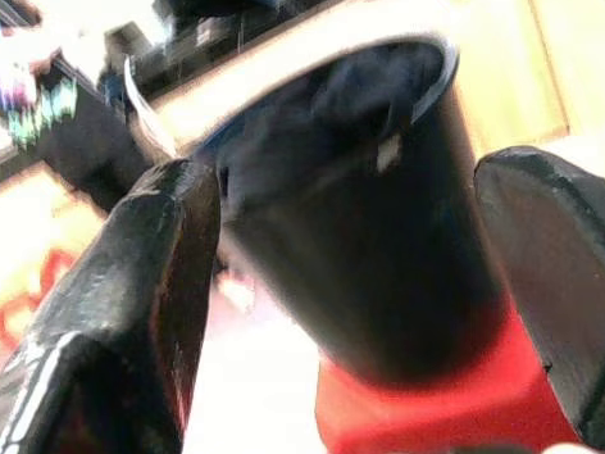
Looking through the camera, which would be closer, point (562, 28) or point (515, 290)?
point (515, 290)

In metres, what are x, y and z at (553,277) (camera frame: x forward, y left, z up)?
(0.074, -0.037, -0.007)

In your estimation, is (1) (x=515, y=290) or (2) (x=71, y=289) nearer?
(2) (x=71, y=289)

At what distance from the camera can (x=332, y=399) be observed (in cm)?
60.2

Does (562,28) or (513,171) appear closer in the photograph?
(513,171)

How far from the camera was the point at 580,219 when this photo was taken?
6.7 cm

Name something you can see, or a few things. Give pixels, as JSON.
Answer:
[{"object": "basket", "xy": [353, 223]}]

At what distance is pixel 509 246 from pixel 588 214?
2.3cm

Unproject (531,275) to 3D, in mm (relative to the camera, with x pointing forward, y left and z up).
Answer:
(82, -37, -8)

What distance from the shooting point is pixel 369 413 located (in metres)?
0.562

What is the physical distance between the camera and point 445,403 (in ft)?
1.719

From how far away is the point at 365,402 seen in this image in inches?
22.54

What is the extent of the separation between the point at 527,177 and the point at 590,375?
0.030 metres

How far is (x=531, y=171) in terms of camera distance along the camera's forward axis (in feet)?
0.260

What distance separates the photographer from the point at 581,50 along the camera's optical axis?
1.035 metres

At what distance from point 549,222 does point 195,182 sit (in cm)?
5.3

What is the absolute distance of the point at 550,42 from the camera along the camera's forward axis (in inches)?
47.19
